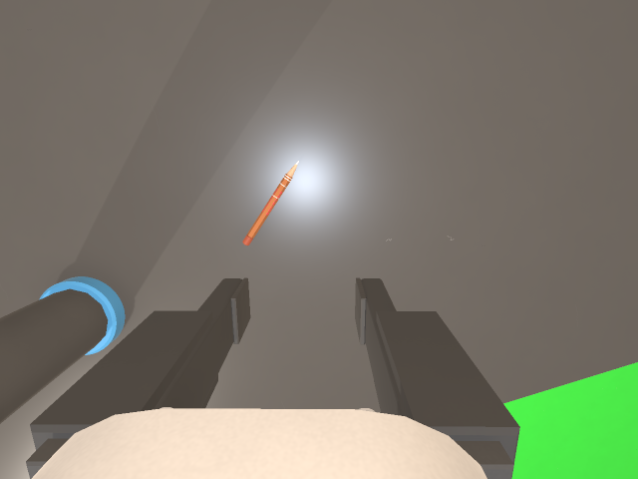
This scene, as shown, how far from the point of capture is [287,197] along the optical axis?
0.368 metres

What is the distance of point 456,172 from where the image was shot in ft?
1.188

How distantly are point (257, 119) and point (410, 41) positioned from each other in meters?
0.173

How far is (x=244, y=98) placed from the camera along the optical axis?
13.67 inches

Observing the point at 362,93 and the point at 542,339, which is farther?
the point at 542,339

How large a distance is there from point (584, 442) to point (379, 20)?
2011 millimetres

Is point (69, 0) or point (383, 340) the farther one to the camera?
point (69, 0)

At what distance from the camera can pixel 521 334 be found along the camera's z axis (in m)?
0.400

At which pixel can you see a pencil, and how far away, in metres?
[269,206], 0.362 metres

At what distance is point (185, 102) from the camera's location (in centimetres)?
34.8

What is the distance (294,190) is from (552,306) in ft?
1.085

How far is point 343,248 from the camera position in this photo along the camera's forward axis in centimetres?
37.9

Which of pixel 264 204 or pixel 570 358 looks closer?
pixel 264 204

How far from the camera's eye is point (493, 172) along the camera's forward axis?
0.362 meters

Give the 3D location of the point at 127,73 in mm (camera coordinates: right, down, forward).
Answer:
(-197, -170, 343)

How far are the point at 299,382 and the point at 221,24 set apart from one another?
40.6 centimetres

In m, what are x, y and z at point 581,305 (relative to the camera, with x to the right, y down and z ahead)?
(0.309, 0.078, 0.393)

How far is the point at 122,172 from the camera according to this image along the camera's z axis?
1.190 ft
